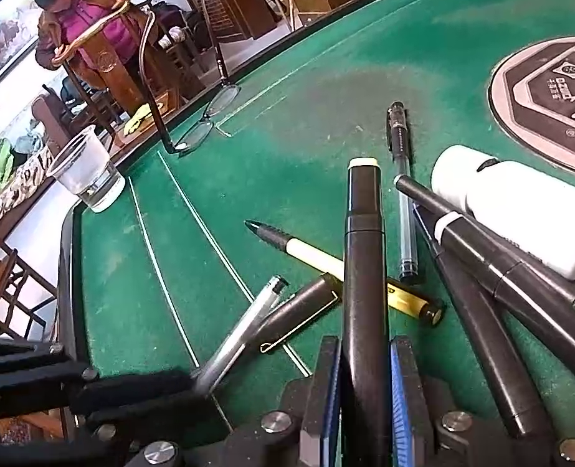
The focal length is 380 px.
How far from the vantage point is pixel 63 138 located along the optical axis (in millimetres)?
3647

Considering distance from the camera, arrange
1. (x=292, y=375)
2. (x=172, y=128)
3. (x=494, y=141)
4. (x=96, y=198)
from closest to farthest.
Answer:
1. (x=292, y=375)
2. (x=494, y=141)
3. (x=96, y=198)
4. (x=172, y=128)

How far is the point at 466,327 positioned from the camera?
0.419 feet

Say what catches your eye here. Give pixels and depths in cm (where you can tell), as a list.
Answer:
- thick black marker [365,325]: 11.2 cm
- person [88,14]
- black cap [399,132]: 22.6 cm
- plastic cup [88,170]: 37.4 cm
- white bottle [524,216]: 12.5 cm

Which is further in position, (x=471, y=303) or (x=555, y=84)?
(x=555, y=84)

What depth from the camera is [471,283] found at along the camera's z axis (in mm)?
133

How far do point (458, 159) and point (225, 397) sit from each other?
157mm

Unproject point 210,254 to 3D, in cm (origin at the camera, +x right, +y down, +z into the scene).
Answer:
(-5.1, 1.3, 24.7)

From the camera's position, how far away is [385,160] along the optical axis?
0.746 feet

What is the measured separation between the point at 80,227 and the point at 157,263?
19.9cm

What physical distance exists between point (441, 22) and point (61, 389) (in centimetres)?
43.8

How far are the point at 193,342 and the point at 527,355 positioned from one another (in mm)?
168

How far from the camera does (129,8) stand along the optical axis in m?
1.456

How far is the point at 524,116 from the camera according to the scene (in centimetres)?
19.6

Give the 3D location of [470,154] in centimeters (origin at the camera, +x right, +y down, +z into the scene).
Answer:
(8.1, -3.7, 15.6)

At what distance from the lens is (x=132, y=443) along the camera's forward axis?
12.7cm

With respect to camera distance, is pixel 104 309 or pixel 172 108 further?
pixel 172 108

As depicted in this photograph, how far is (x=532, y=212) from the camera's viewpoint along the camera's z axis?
12.3cm
